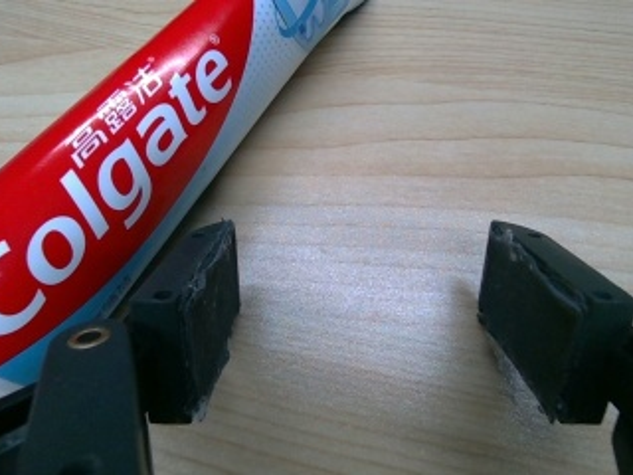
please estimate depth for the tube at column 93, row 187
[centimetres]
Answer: The camera sees the tube at column 93, row 187 at a depth of 8 cm.
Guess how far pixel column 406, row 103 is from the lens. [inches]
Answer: Measured from the camera, pixel column 406, row 103 is 5 in away.
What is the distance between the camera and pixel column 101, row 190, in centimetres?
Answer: The range from the camera to pixel column 101, row 190 is 8 cm.
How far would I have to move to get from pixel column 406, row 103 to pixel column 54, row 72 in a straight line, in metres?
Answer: The estimated distance from pixel column 54, row 72 to pixel column 406, row 103 is 0.12 m.
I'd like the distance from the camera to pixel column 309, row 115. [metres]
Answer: Looking through the camera, pixel column 309, row 115 is about 0.14 m away.
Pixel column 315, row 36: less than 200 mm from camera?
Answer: Yes
